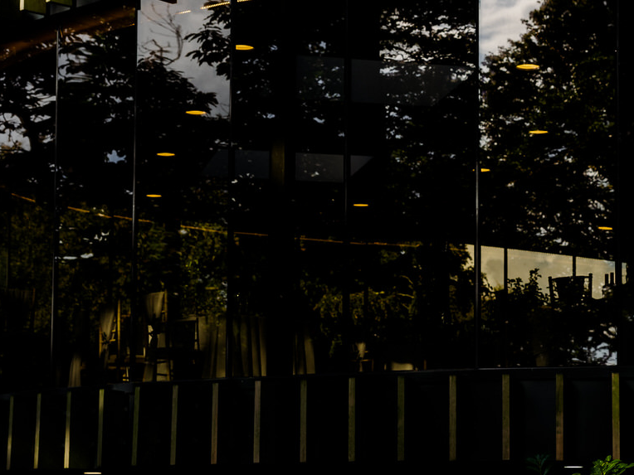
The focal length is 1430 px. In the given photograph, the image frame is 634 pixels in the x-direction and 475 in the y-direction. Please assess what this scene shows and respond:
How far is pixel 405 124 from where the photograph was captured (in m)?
13.7

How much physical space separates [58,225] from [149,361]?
7.23 ft

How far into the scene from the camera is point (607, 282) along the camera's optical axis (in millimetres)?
12447

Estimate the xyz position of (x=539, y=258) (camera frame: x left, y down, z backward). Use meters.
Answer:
(-2.01, 0.18, -12.80)

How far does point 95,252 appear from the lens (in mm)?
15252

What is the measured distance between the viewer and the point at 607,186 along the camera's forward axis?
41.6 feet

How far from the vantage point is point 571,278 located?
12.6m

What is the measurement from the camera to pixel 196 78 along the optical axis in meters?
14.7

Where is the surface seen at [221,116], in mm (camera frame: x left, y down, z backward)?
(938, -1192, -14539)

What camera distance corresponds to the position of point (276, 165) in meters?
14.1

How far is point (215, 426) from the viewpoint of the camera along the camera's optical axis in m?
13.0

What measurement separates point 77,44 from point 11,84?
1.38m

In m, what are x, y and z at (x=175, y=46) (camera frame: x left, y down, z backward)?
(1.40, -1.90, -14.82)

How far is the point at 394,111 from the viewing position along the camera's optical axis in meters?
13.8
